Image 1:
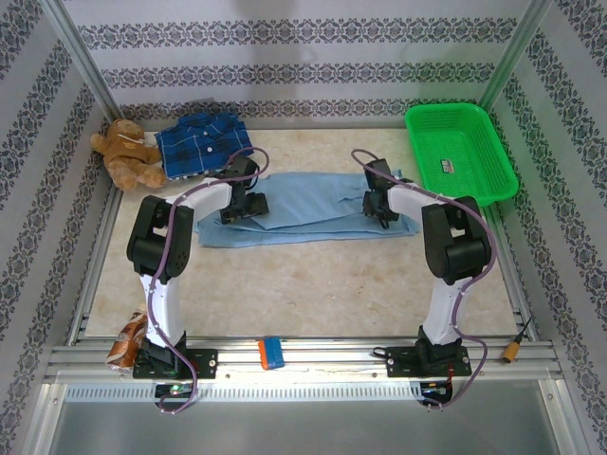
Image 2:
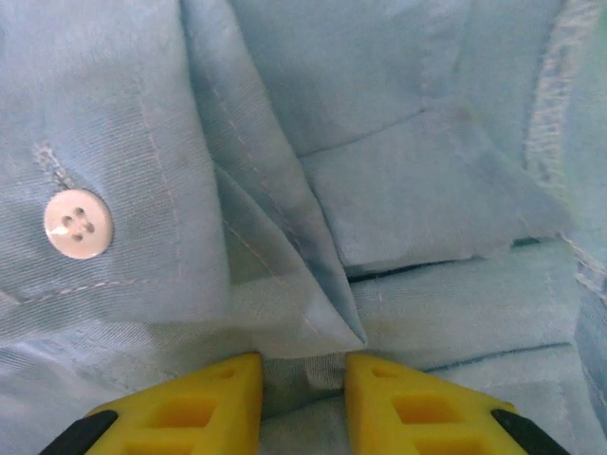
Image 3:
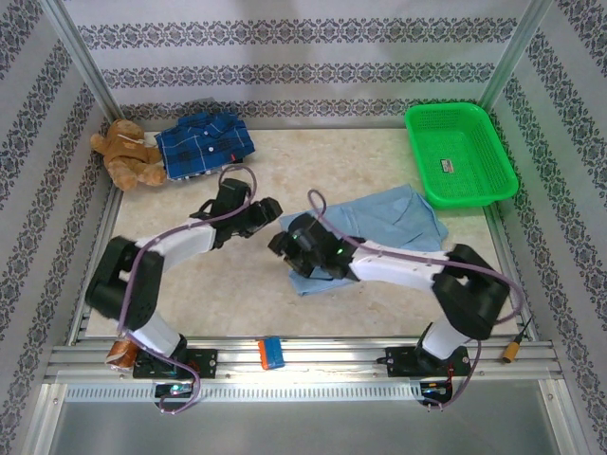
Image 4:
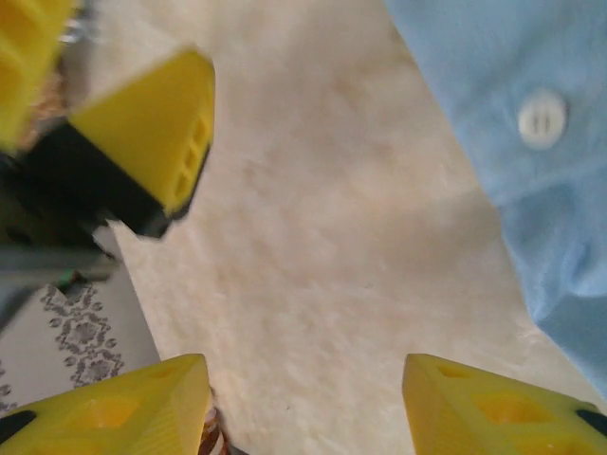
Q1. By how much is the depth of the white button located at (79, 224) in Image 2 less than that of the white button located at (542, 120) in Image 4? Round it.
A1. 5 cm

